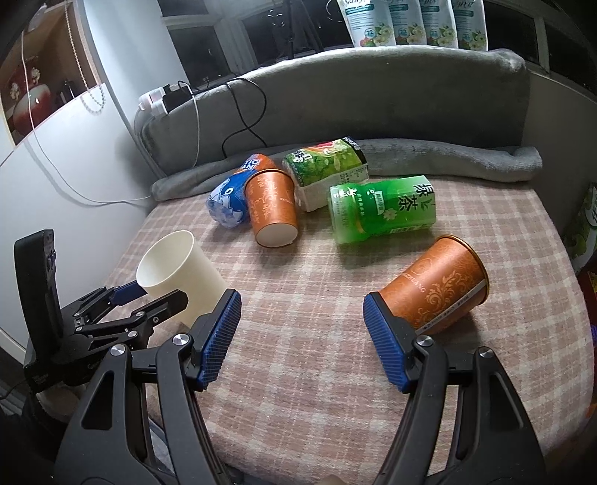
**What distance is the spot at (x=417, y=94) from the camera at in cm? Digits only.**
26.7

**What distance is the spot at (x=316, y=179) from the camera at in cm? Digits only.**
27.3

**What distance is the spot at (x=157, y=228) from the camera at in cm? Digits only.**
43.8

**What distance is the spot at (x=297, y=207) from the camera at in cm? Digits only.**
33.5

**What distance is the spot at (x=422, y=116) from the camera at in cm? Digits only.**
28.9

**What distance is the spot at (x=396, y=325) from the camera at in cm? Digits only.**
8.1

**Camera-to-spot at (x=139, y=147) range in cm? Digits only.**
49.4

